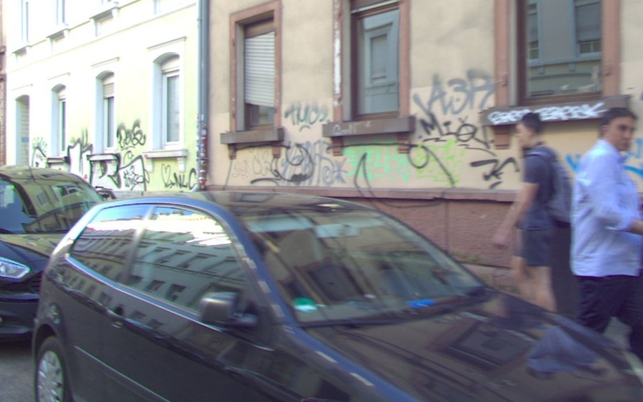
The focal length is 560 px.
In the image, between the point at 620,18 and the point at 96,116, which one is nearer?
the point at 620,18

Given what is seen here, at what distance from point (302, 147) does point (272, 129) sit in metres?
1.05

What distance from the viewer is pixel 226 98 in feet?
31.4

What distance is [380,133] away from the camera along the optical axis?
23.5ft

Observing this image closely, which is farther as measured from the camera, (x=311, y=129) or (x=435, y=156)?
(x=311, y=129)

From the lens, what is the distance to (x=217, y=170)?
9.84m

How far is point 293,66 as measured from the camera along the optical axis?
837 cm

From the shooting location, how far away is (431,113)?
6.56m

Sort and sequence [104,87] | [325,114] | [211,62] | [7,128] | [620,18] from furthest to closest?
[7,128] > [104,87] > [211,62] > [325,114] > [620,18]

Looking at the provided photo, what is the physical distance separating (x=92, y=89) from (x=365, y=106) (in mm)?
8055

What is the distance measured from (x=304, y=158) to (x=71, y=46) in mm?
9157

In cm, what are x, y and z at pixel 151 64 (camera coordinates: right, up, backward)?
(-337, 266, -1136)

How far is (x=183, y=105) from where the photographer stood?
34.5ft

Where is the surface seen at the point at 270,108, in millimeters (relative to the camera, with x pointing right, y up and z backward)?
(-939, 1682, -10466)

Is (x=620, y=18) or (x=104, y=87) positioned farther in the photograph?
(x=104, y=87)

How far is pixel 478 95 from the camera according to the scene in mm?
6088

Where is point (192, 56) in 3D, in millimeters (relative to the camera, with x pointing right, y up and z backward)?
(-2319, 2554, -10261)

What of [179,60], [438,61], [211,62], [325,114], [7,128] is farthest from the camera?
[7,128]

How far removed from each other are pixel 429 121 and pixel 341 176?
61.9 inches

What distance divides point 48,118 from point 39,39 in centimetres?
218

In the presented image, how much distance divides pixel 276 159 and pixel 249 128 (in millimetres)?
1122

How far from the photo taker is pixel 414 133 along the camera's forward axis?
678cm

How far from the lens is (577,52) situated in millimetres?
10017
